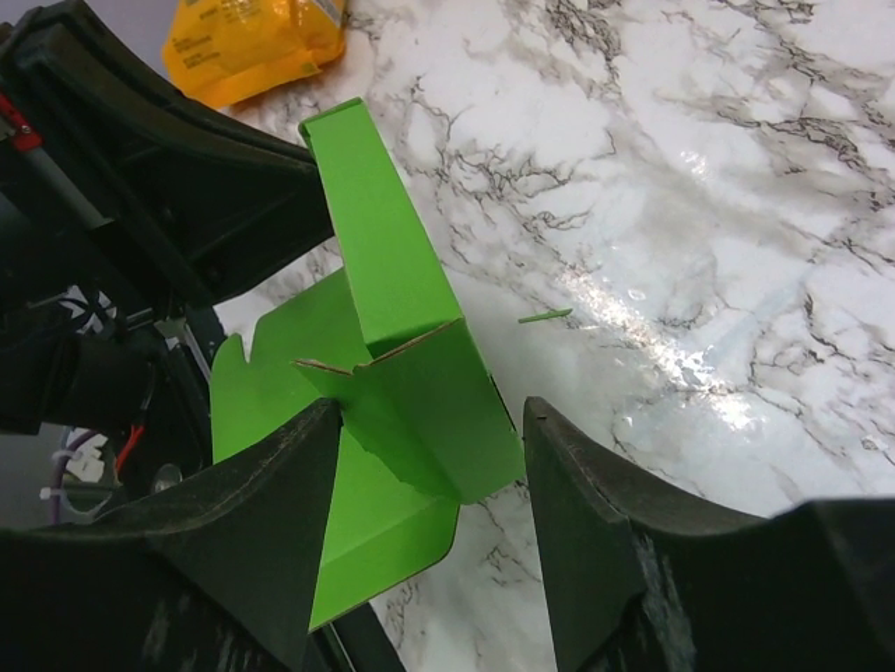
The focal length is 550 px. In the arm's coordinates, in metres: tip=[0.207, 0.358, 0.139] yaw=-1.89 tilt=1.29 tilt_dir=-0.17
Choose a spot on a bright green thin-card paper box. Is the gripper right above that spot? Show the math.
Bright green thin-card paper box: pixel (374, 339)
Where the gripper would land: (428, 411)
Offset right in the image ≈ 0.006 m (measured in the arm's xy plane; from this camera angle, the point appears left of the landing spot)
Offset up in the image ≈ 0.007 m
Image right, in the arm's axes = (cos(yaw), sin(yaw)) = (cos(-1.89), sin(-1.89)) = (-0.314, -0.949)
Image up, in the arm's axes = (-sin(yaw), cos(yaw)) = (0.949, -0.314)
Move = offset right · image right + offset up · image up = 0.006 · (-0.314, -0.949) + 0.007 · (0.949, -0.314) = (0.005, -0.008) m
Goal = tip + move = (0.207, 0.358) + (0.005, -0.008) = (0.212, 0.350) m
Length of the move = √(0.005² + (-0.008)²) = 0.009 m
Lined up (within 0.02 m)? 0.009 < 0.02, so yes
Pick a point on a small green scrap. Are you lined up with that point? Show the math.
Small green scrap: pixel (567, 311)
Where the gripper would land: (428, 411)
Offset right in the image ≈ 0.012 m
Offset up in the image ≈ 0.076 m
Image right, in the arm's axes = (cos(yaw), sin(yaw)) = (cos(-1.89), sin(-1.89)) = (-0.314, -0.949)
Image up, in the arm's axes = (-sin(yaw), cos(yaw)) = (0.949, -0.314)
Move = offset right · image right + offset up · image up = 0.012 · (-0.314, -0.949) + 0.076 · (0.949, -0.314) = (0.068, -0.035) m
Goal = tip + move = (0.207, 0.358) + (0.068, -0.035) = (0.275, 0.323) m
Length of the move = √(0.068² + (-0.035)²) = 0.076 m
Lined up (within 0.02 m)? 0.076 ≥ 0.02, so no
